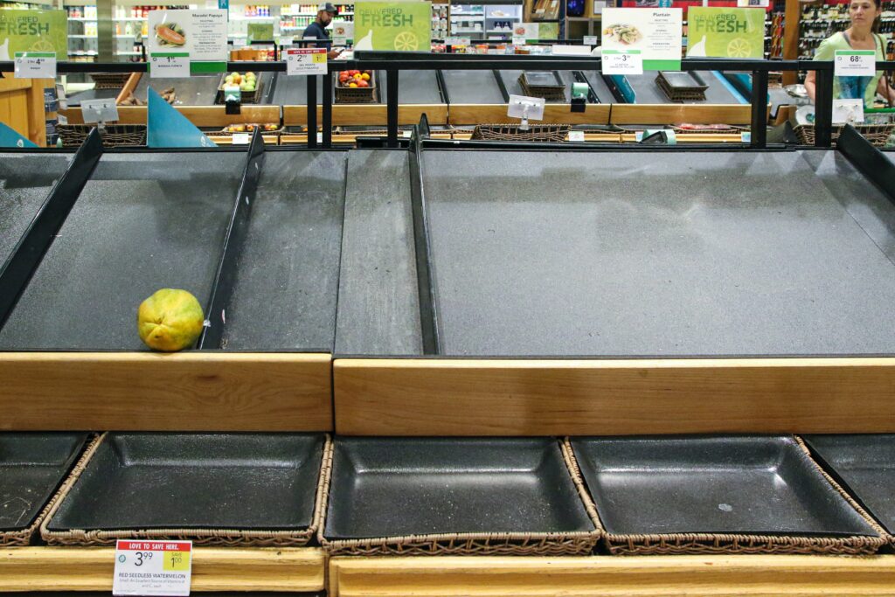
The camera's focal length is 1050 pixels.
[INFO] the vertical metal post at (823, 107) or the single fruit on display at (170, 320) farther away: the vertical metal post
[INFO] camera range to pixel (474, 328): 2.41 m
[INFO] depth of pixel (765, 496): 2.22 m
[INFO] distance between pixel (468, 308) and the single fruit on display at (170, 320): 0.68 m
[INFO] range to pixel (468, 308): 2.46 m
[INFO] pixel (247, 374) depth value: 2.19 m
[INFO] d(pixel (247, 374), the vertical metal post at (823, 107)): 1.98 m
